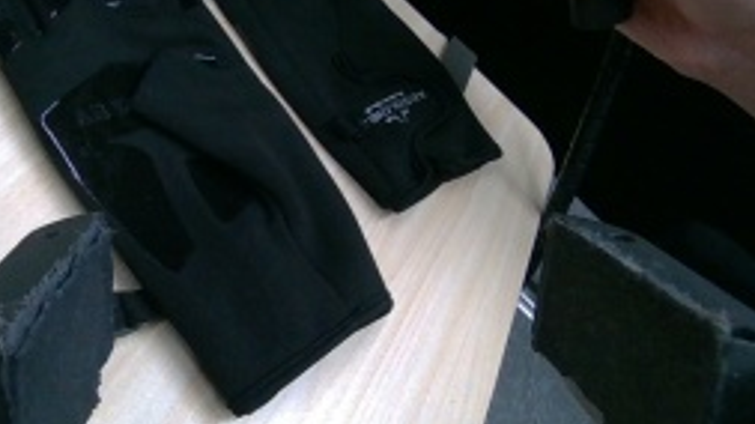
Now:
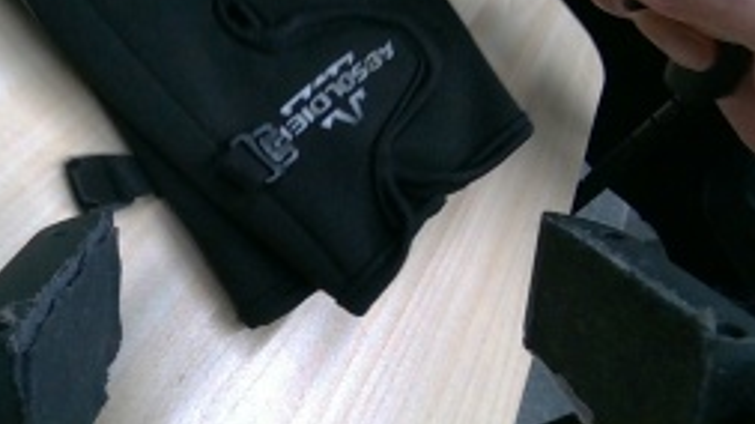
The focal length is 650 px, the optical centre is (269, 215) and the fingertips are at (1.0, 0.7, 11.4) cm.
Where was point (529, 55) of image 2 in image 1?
[497, 125]
